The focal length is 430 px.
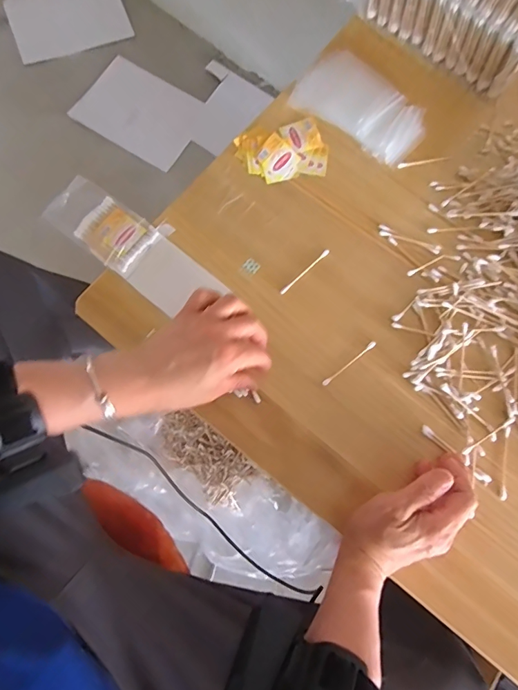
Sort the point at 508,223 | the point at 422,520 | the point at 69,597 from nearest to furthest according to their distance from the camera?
1. the point at 422,520
2. the point at 69,597
3. the point at 508,223

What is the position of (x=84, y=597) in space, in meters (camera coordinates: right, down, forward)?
(-0.158, 0.229, 0.392)

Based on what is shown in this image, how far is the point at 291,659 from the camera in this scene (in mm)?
305

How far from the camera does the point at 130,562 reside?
16.40 inches

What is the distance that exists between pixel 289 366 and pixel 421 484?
0.163 m

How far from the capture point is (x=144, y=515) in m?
0.490

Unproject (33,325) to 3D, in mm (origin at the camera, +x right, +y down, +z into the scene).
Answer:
(-291, -25, 557)

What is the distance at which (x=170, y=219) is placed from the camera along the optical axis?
480 millimetres

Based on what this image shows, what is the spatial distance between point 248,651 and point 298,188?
44.1 cm

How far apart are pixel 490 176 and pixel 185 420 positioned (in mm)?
677

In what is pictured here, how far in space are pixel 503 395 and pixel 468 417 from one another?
1.81 inches

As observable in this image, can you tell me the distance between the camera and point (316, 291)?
464 millimetres

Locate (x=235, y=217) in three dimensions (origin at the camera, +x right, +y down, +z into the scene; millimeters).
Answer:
(-26, -144, 484)

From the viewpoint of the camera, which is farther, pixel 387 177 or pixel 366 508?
pixel 387 177

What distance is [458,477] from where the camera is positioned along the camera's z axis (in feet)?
1.230

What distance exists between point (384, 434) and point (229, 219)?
0.285m

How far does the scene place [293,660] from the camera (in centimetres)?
30.5

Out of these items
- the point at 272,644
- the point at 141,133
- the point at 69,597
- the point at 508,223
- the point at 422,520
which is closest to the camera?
the point at 272,644

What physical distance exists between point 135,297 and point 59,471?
20.3 centimetres

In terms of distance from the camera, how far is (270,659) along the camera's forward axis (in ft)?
0.990

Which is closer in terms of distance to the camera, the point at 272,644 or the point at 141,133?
the point at 272,644

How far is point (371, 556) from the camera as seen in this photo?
354 mm

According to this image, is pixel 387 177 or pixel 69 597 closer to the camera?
pixel 69 597
